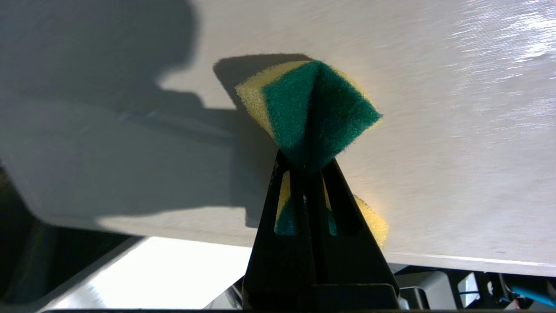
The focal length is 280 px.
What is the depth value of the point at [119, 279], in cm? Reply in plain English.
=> The z-distance from the camera to the point at [119, 279] is 20.8 centimetres.
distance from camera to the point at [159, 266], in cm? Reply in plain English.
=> The camera sees the point at [159, 266] at a depth of 22.2 centimetres.
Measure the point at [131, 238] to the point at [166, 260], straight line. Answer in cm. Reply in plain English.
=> A straight line from the point at [131, 238] to the point at [166, 260] would be 3.2 centimetres long.
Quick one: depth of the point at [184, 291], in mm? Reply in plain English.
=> From the viewpoint of this photo, the point at [184, 291] is 240 millimetres away.
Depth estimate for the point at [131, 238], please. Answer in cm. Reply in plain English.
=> The z-distance from the camera to the point at [131, 238] is 21.4 centimetres.
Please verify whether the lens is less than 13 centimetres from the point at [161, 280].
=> No
